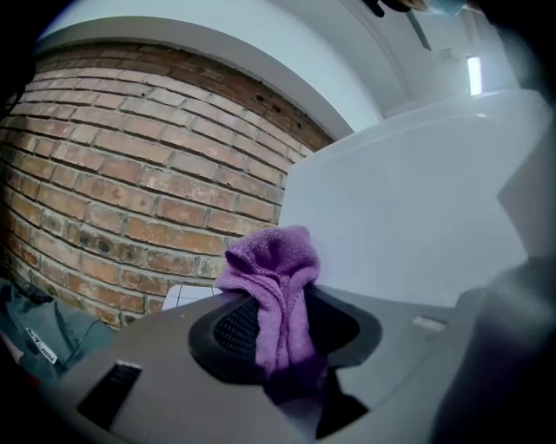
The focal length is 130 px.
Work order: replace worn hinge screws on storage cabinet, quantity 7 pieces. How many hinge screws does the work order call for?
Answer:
7 pieces
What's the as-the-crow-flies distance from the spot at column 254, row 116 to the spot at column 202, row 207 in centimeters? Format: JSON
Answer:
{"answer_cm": 34.7}
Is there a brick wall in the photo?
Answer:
Yes, there is a brick wall on the left side.
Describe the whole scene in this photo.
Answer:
A fisheye view shows a purple cloth held at a dark gripper above a smooth grey surface. Behind it are a large pale panel and a brick wall, with some grey-green fabric at the lower left. A bright light shows near the top right.
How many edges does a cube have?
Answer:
A cube has 12 edges.
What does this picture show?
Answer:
It shows a wide-angle close-up of a purple cloth at a gripper, in a room with a brick wall.
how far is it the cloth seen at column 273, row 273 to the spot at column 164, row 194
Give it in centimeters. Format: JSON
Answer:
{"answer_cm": 31.2}
